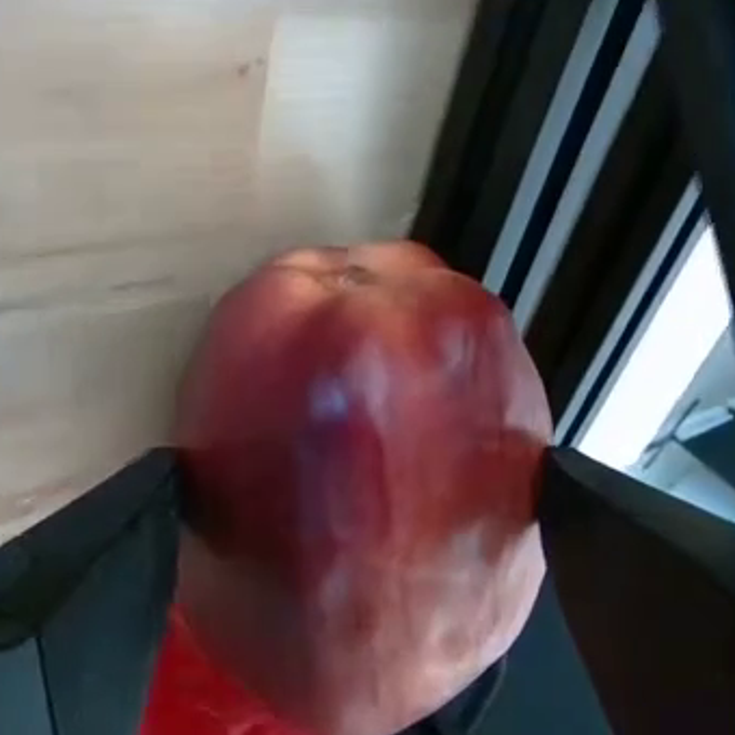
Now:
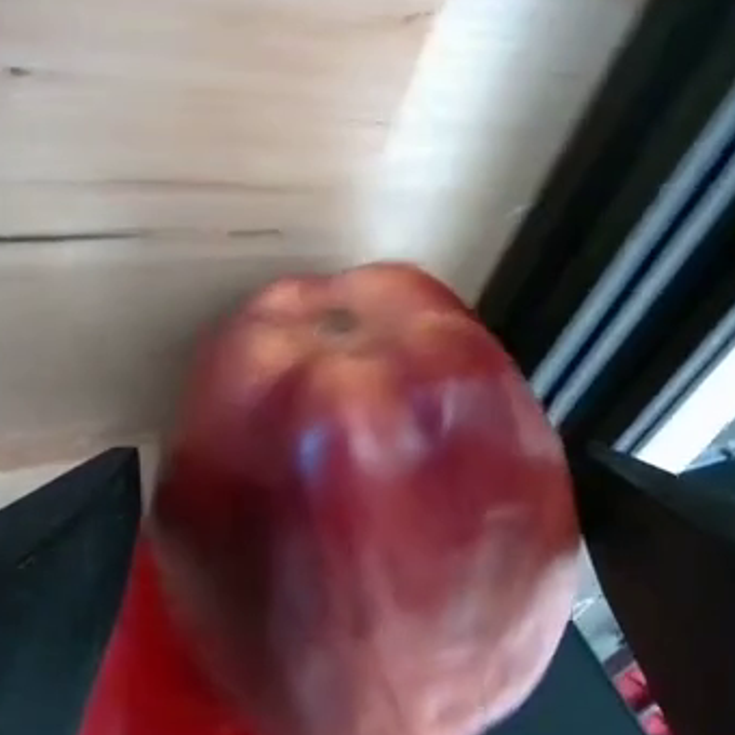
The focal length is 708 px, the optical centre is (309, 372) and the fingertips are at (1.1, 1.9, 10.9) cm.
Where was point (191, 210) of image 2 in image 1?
[79, 273]
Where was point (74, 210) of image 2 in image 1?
out of view
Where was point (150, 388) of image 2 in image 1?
[99, 432]
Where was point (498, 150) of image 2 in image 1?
[365, 174]
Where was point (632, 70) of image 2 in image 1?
[474, 78]
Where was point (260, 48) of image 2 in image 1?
[102, 117]
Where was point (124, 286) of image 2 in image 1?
[37, 349]
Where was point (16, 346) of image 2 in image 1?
out of view
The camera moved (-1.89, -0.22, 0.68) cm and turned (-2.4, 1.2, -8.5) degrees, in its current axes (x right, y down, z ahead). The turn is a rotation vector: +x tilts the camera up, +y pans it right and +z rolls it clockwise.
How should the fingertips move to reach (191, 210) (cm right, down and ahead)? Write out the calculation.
Match in image 1: (79, 273)
Lens distortion: small
Corrected for the turn = (79, 273) rotated by (2.4, -1.2, 8.5) degrees = (80, 207)
Disparity in x = 80 - 191 = -111 px
Pixels from centre = 80 - 309 = -229 px
Depth = (focal length · move right - pixels from centre · move ahead) / disparity = (708 · (-1.89) - (-229) · 0.68) / (-111) = (-1338.12 - (-155.72)) / (-111) = -1182.4 / (-111) = 10.7 cm
Right of the camera = (x - centre x) · depth / focal length = (191 - 309) · 10.7 / 708 = -1.8 cm
Down from the camera = (y - centre y) · depth / focal length = (210 - 372) · 10.7 / 708 = -2.4 cm
From the fingertips = (right, down, depth) - fingertips = (-1.8, -2.4, 10.7) - (1.1, 1.9, 10.9) = (-2.9, -4.3, -0.2) cm
Between the fingers? no
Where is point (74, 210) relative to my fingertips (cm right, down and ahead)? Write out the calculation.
Match in image 1: out of view, so can't triangulate
Depth by eye ≈ 9.6 cm
Right of the camera = (x - centre x) · depth / focal length = (74 - 309) · 9.6 / 708 = -3.2 cm
Down from the camera = (y - centre y) · depth / focal length = (210 - 372) · 9.6 / 708 = -2.2 cm
From the fingertips = (right, down, depth) - fingertips = (-3.2, -2.2, 9.6) - (1.1, 1.9, 10.9) = (-4.3, -4.1, -1.3) cm
Between the fingers? no
